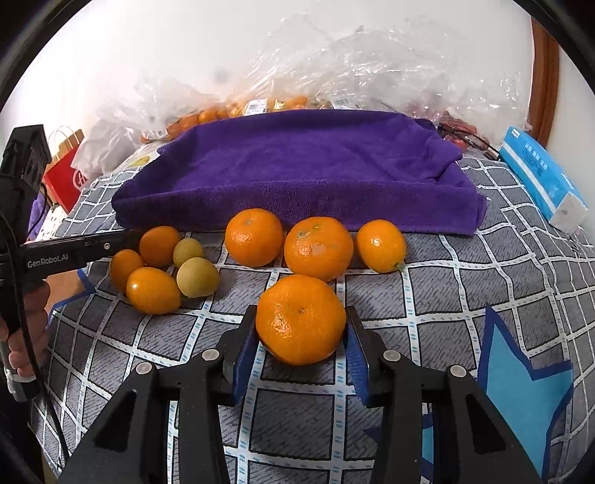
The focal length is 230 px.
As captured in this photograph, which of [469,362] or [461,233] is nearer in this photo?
[469,362]

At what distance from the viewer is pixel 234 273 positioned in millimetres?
150

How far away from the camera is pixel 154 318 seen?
4.96 inches

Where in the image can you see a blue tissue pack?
(543, 178)

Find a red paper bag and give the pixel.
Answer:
[65, 175]

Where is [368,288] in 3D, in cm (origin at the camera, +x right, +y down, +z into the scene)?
(4.0, 2.1, 13.3)

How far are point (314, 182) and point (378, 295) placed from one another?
8.4 cm

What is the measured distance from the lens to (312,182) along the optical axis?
0.149 m

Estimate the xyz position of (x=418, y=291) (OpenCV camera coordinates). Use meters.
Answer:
(0.072, 0.023, 0.127)

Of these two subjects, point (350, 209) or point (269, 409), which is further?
point (350, 209)

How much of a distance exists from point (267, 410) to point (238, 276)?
0.287 ft

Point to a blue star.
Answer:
(521,395)

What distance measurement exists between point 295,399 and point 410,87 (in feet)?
1.279

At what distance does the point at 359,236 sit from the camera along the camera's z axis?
0.460 feet

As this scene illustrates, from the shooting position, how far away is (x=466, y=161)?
231 mm

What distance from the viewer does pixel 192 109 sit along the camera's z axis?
0.356 metres

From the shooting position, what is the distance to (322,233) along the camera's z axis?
0.128 meters

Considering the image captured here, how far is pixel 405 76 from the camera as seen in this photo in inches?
9.22

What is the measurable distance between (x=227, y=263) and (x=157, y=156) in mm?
330

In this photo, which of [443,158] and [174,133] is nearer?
[443,158]
